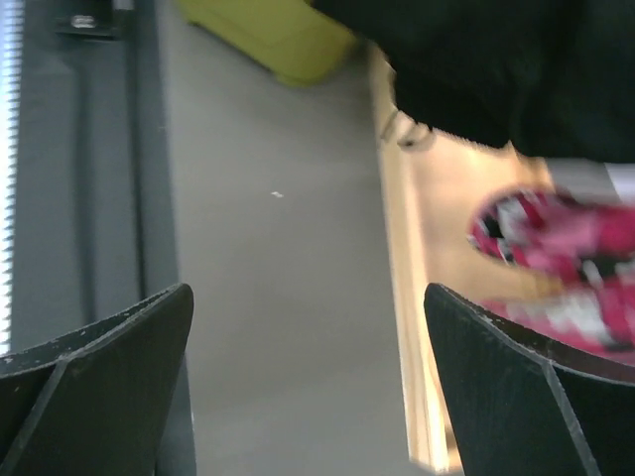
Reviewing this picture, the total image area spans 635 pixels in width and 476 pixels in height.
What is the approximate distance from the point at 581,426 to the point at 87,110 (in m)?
0.50

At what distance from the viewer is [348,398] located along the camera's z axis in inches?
16.84

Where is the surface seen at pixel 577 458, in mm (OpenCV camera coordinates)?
(45, 38, 67)

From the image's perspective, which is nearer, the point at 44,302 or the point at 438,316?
the point at 438,316

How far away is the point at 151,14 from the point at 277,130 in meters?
0.22

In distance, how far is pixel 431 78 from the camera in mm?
257

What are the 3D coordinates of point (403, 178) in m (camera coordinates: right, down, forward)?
(0.105, -0.076, 0.474)

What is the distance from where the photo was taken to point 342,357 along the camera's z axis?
43.8cm

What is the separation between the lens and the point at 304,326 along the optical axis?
435mm

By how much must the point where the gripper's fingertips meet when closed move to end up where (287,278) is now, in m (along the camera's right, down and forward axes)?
(-0.031, 0.022, 0.295)

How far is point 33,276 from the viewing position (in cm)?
37.0

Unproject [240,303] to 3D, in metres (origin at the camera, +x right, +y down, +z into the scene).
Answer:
(-0.083, 0.068, 0.423)

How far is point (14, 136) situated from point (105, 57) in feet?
0.45

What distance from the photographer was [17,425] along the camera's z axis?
62 mm

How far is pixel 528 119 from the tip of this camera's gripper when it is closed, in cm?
16.8

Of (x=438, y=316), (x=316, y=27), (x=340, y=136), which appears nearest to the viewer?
(x=438, y=316)

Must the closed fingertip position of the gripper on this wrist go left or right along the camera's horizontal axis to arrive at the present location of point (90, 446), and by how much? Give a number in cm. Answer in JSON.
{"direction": "left", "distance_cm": 4.5}

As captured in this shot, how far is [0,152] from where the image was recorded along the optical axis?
1.282ft

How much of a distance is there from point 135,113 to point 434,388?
0.45 meters

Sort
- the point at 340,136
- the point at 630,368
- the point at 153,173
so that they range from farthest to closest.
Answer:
the point at 340,136, the point at 153,173, the point at 630,368

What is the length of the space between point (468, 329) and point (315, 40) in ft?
1.32

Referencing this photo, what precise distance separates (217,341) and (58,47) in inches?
14.90

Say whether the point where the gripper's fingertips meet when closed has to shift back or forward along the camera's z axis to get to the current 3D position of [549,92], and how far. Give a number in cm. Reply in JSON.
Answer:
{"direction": "forward", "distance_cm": 5.3}

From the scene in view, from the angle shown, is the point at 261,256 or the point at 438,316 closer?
the point at 438,316

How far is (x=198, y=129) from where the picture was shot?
1.520 feet

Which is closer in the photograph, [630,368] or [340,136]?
[630,368]

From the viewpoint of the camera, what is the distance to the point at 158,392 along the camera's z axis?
0.385ft
